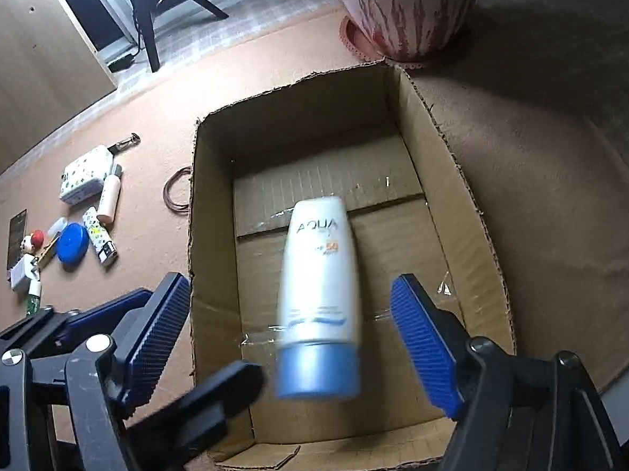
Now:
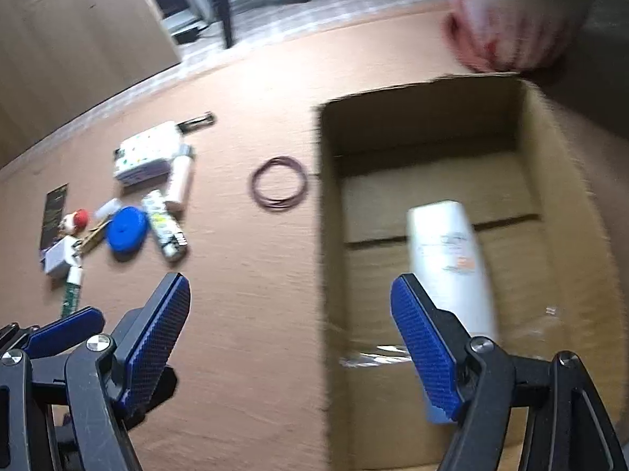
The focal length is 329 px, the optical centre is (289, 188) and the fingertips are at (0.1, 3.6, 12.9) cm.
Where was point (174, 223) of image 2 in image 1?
[106, 234]
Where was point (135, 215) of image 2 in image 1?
[78, 230]
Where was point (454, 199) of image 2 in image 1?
[336, 187]
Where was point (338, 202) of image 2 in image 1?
[229, 202]
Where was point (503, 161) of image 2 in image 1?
[386, 146]
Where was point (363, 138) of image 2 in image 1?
[249, 141]
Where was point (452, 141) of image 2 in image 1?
[337, 133]
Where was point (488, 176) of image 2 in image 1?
[371, 162]
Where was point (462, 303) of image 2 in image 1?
[331, 284]
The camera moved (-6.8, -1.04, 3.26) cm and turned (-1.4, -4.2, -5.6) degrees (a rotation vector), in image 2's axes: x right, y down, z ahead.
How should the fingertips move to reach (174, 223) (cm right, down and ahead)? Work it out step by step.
Match in image 1: (106, 234)
Lens distortion: too large to triangulate
Depth by eye: about 28.8 cm
Right of the camera: about -10.5 cm
Down from the camera: about 3.2 cm
Offset = (right, down, depth) - fingertips = (-10.5, 3.2, 28.8) - (0.1, 3.6, 12.9) = (-10.6, -0.4, 15.9) cm
Is that point where the fingertips would close? no
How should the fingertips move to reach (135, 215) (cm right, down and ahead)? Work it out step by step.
Match in image 1: (78, 230)
Lens distortion: too large to triangulate
Depth by eye: about 30.4 cm
Right of the camera: about -15.4 cm
Down from the camera: about 2.7 cm
Offset = (right, down, depth) - fingertips = (-15.4, 2.7, 30.4) - (0.1, 3.6, 12.9) = (-15.5, -0.9, 17.5) cm
Is that point where the fingertips would close? no
